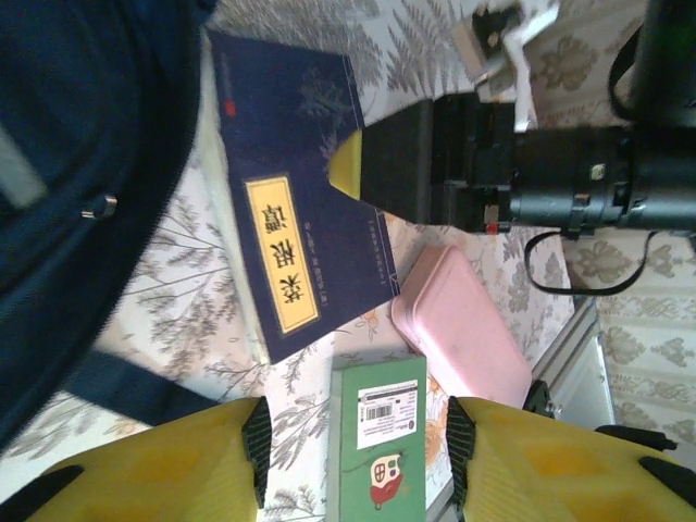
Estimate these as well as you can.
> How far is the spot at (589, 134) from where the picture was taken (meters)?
Maybe 0.21 meters.
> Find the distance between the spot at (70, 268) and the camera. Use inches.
Approximately 7 inches.
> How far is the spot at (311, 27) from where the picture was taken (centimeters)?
30 centimeters, roughly.
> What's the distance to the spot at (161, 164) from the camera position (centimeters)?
Depth: 17 centimeters.
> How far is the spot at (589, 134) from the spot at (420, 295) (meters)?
Close to 0.16 meters.
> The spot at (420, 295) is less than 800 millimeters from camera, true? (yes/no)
Yes
